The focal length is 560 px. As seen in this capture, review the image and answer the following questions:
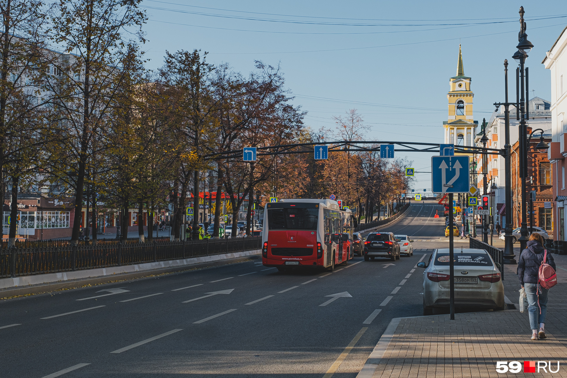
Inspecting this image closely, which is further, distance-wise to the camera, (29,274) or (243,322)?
(29,274)

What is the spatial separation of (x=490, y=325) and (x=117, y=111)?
55.3ft

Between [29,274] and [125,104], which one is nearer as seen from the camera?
[29,274]

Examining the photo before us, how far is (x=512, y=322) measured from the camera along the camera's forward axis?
10320mm

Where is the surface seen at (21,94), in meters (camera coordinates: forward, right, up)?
(20.36, -9.55, 3.45)

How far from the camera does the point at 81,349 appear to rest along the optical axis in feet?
27.6

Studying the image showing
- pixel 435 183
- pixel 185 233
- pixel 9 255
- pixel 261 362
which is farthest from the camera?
pixel 185 233

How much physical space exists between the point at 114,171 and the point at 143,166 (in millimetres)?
1434

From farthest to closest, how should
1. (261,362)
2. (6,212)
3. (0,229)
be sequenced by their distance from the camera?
(6,212) > (0,229) > (261,362)

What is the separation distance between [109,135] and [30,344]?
580 inches

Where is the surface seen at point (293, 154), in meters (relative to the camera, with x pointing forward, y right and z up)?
(42.34, 0.75, 2.65)

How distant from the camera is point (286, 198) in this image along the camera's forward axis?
6719 cm

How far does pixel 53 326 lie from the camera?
34.5 ft

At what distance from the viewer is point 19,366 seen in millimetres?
7336

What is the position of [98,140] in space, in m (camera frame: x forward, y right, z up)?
(23.00, -7.60, 2.00)

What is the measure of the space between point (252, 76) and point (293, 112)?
4021 mm

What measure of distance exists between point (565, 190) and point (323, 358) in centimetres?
3705

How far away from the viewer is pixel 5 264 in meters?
16.0

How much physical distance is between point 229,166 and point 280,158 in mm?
4303

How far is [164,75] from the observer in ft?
111

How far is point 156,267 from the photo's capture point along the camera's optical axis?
23.8m

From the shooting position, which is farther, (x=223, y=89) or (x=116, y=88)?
(x=223, y=89)

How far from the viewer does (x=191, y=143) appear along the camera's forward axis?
33000mm
